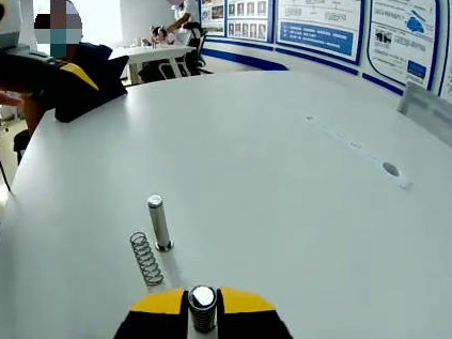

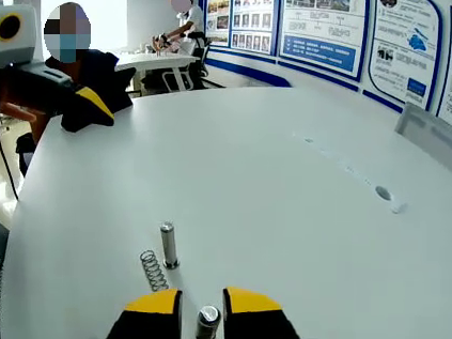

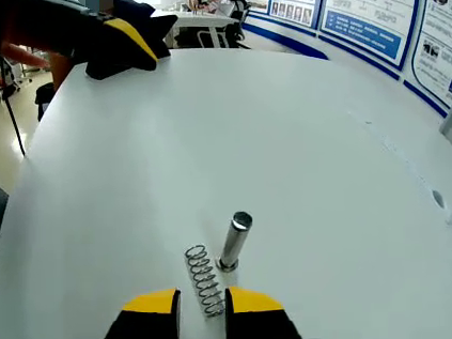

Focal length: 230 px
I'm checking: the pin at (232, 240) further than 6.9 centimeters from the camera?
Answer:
yep
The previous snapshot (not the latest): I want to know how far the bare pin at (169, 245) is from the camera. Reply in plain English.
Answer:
It's about 18.7 centimeters away.
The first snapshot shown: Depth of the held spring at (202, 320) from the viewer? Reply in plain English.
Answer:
Around 11.0 centimeters.
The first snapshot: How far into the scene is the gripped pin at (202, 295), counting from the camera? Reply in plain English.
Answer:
The depth is 10.5 centimeters.
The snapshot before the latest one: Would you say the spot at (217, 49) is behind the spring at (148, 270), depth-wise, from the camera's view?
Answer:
yep
